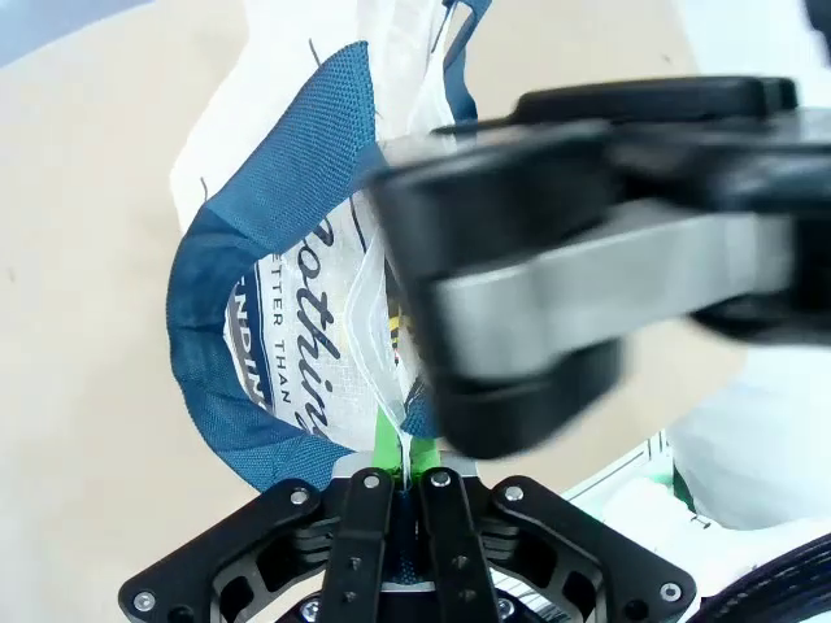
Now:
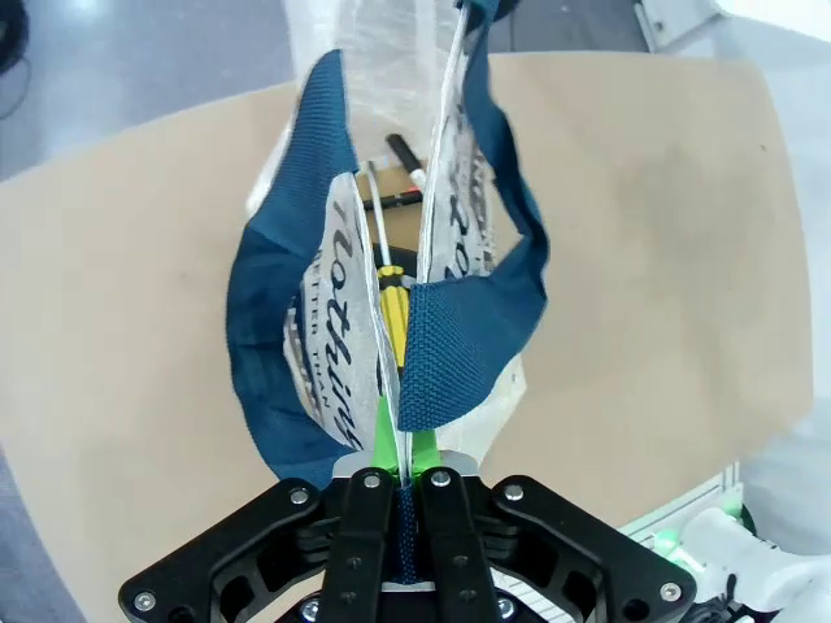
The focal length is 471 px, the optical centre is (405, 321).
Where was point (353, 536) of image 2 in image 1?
on the gripper
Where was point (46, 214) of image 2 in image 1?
out of view
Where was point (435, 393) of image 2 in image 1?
moved
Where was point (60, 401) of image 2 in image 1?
out of view
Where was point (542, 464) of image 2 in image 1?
hidden
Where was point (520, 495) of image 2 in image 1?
on the gripper
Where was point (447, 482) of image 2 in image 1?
on the gripper
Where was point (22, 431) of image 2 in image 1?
out of view
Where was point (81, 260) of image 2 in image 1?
out of view
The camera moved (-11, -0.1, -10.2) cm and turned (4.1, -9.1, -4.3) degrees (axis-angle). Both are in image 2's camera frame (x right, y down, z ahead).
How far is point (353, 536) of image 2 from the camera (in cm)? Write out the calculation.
Same point in image 1: it moves with the camera, so can't triangulate
Estimated depth ≈ 9.0 cm
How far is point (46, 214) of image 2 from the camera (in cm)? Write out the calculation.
Same point in image 1: out of view, so can't triangulate
Estimated depth ≈ 35.3 cm
